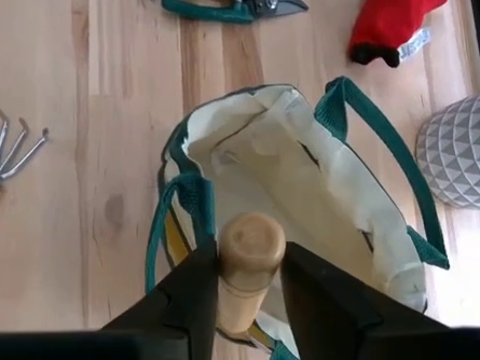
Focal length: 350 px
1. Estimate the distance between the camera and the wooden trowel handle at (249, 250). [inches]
3.5
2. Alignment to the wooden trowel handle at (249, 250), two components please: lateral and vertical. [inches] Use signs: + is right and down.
-0.1, -0.4
